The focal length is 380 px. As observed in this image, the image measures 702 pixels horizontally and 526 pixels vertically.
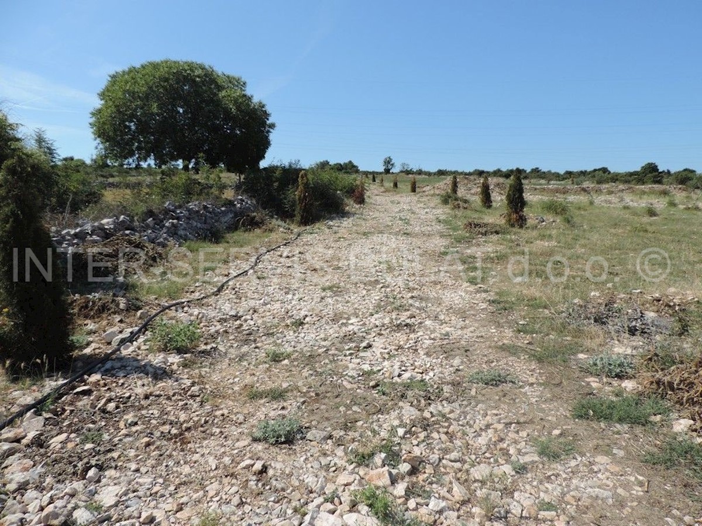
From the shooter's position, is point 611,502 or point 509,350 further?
point 509,350

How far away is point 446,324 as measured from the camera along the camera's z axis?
18.3 ft

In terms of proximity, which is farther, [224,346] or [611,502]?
[224,346]

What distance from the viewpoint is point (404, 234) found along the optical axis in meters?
13.8

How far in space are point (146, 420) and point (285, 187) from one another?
15.6 m

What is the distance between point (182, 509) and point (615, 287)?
7.50m

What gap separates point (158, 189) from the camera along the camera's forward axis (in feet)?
41.6

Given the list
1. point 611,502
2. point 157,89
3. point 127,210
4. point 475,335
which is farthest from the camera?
point 157,89

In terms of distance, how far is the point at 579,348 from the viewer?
15.1ft

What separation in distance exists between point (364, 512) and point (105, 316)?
15.9ft

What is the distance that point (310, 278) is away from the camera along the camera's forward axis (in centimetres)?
818

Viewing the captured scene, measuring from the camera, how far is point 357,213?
64.8 ft

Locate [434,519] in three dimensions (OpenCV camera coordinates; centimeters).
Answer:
(52, 161, 236)

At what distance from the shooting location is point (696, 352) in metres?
3.93

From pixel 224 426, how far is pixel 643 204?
88.0 feet

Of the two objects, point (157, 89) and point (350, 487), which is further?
point (157, 89)

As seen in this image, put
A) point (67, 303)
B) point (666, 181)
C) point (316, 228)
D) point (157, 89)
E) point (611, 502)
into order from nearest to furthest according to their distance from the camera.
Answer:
1. point (611, 502)
2. point (67, 303)
3. point (316, 228)
4. point (157, 89)
5. point (666, 181)

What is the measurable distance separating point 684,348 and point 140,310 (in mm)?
7221

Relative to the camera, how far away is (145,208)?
33.7 feet

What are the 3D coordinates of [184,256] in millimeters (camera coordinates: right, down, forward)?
(-4009, -148, 9062)

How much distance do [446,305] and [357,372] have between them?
8.94 ft

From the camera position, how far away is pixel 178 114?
70.7 feet

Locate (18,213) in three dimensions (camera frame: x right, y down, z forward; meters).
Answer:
(-3.36, -0.50, 3.80)
